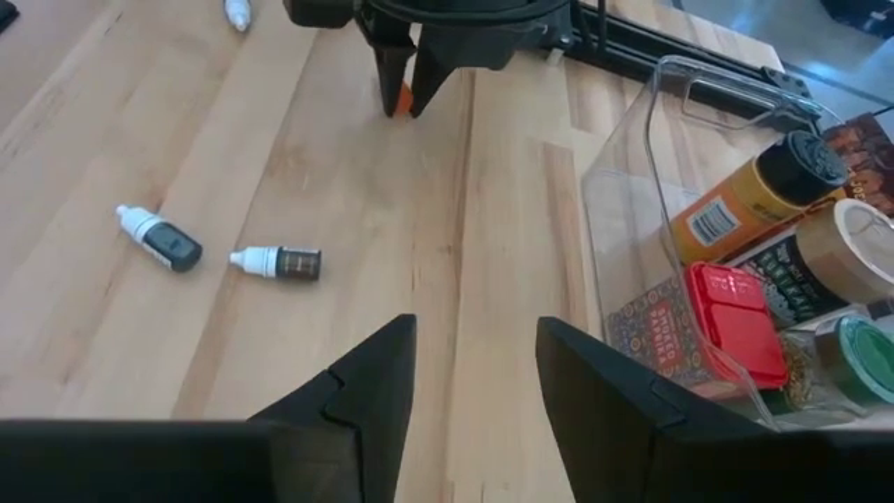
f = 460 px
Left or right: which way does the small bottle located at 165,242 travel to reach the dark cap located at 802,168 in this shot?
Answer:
right
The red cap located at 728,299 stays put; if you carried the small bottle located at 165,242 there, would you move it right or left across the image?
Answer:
right
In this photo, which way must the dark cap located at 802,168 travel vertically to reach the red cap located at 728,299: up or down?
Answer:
down
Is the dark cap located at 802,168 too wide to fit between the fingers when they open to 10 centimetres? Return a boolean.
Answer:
false
